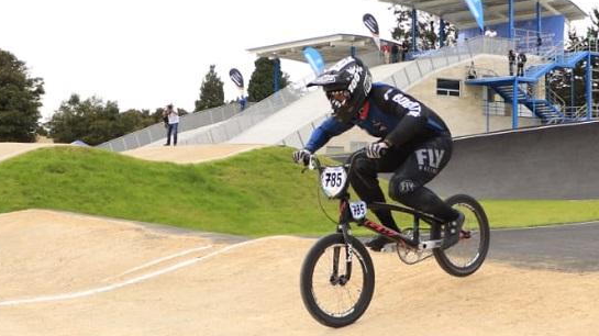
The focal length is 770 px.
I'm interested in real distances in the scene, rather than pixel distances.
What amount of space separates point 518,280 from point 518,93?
45.4 metres

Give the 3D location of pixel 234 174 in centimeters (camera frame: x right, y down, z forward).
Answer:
(-219, 18, 2675)

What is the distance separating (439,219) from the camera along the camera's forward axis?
721cm

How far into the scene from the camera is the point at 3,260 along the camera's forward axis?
45.8 feet

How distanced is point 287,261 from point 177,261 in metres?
2.50

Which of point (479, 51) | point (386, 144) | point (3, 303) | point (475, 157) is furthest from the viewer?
point (479, 51)

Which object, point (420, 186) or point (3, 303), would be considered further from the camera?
point (3, 303)

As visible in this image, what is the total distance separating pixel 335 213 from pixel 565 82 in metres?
52.1

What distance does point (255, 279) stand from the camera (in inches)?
365

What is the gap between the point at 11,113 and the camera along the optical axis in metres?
71.7

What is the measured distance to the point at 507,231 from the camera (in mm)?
12996

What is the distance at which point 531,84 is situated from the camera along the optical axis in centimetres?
5264

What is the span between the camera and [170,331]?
25.2 ft

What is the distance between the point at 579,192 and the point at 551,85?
45590 millimetres

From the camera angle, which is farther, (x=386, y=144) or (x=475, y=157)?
(x=475, y=157)

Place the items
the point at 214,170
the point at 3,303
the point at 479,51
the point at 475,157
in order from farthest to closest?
the point at 479,51
the point at 475,157
the point at 214,170
the point at 3,303

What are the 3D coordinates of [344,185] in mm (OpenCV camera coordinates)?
(387, 141, 6580)

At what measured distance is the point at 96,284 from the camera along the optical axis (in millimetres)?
11047

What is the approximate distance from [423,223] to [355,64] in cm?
216

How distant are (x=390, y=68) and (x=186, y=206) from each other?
29.8 m

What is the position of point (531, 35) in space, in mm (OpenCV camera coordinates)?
(17904, -10192, 58176)

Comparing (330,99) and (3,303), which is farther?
(3,303)

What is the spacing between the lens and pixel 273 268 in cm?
949
